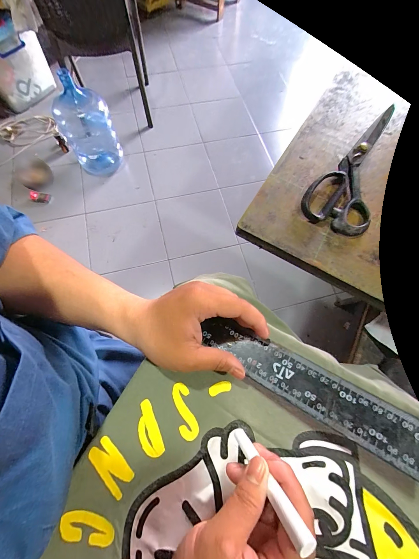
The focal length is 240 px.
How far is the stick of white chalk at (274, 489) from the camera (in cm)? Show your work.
Opposite edges: (240, 428), (310, 555)
Actual span parallel to the image plane ~ 10.0 cm
Span in the image = sqrt((310 - 240)**2 + (555 - 428)**2) = 145 px
Depth = focal length * actual span / span in the image = 240 * 10.0 / 145 = 16.6 cm
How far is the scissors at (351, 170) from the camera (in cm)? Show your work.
Opposite edges: (390, 106), (361, 234)
Actual span parallel to the image plane ~ 17.6 cm
Span in the image = sqrt((390 - 361)**2 + (234 - 106)**2) = 131 px
Depth = focal length * actual span / span in the image = 240 * 17.6 / 131 = 32.2 cm
